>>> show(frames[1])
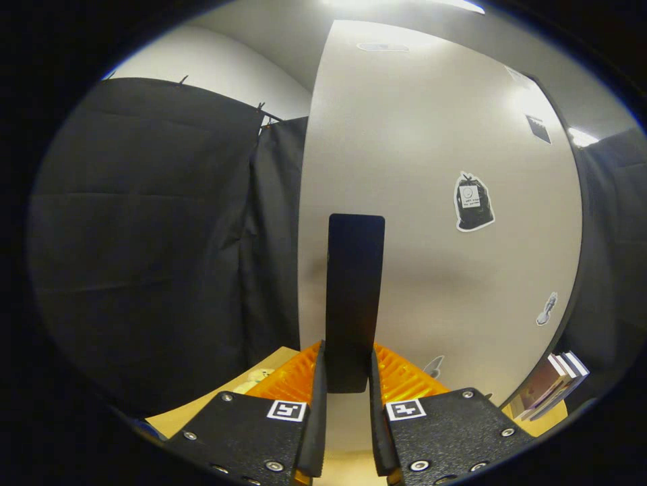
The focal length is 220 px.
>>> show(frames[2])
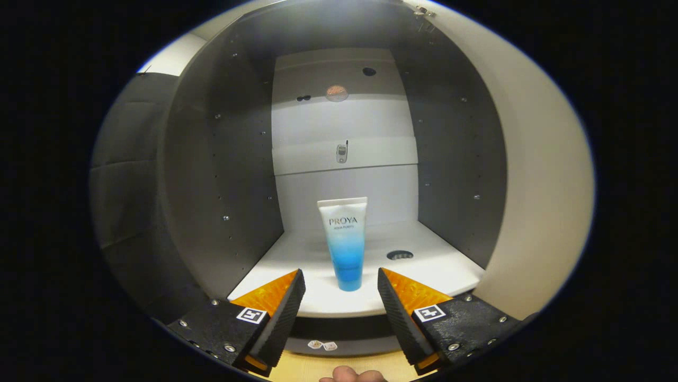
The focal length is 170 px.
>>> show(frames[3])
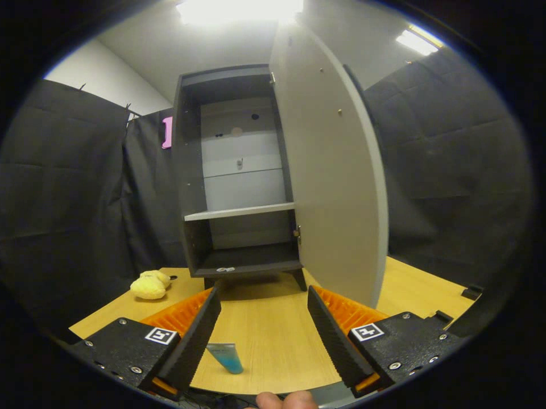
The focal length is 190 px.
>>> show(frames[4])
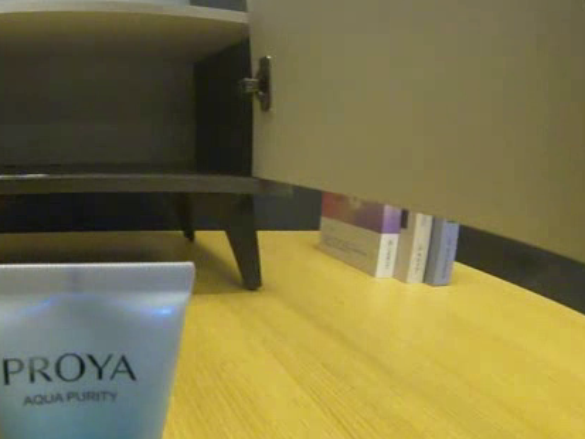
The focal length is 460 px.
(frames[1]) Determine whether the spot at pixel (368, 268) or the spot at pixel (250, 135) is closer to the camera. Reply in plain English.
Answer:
Comparing how far the spot at pixel (368, 268) and the spot at pixel (250, 135) are from the camera, the nearer is the spot at pixel (368, 268).
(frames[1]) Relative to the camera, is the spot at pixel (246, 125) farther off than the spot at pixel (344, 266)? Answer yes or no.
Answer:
Yes.
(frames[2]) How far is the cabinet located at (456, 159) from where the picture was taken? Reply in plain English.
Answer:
The image puts the cabinet located at (456, 159) at a depth of 23.3 cm.
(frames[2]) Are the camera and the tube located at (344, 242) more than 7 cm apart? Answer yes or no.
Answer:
Yes.
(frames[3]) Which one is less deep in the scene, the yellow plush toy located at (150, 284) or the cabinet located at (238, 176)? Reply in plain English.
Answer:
From the camera's viewpoint, the closer of the yellow plush toy located at (150, 284) and the cabinet located at (238, 176) is the yellow plush toy.
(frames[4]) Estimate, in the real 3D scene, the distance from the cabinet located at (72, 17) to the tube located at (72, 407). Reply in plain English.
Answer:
A straight line from the cabinet located at (72, 17) to the tube located at (72, 407) would be 42.6 cm long.
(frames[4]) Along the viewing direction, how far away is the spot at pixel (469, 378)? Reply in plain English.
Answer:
The camera's distance to the spot at pixel (469, 378) comes out to 34.3 cm.
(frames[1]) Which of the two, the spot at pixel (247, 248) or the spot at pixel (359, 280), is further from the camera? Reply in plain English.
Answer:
Ranking the spot at pixel (247, 248) and the spot at pixel (359, 280) by depth, the farther comes out as the spot at pixel (247, 248).
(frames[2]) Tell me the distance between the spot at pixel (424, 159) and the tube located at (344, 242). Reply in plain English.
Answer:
distance from the spot at pixel (424, 159) to the tube located at (344, 242) is roughly 28.2 cm
